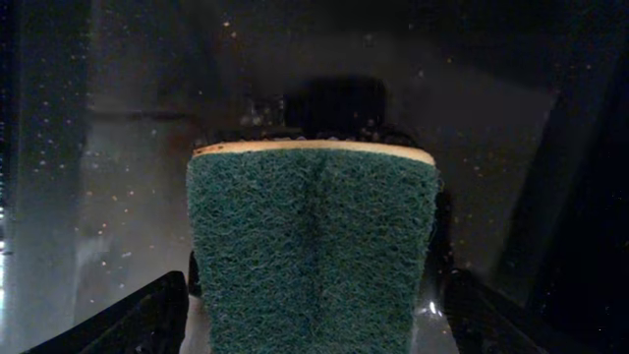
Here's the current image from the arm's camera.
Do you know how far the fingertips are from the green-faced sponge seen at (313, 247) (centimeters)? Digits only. 2.4
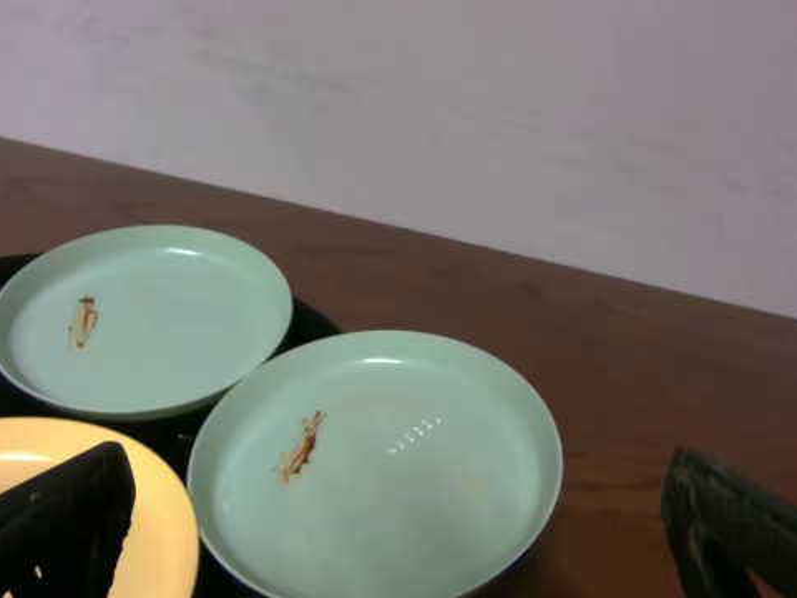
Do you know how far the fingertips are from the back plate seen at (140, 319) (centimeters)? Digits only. 31.5
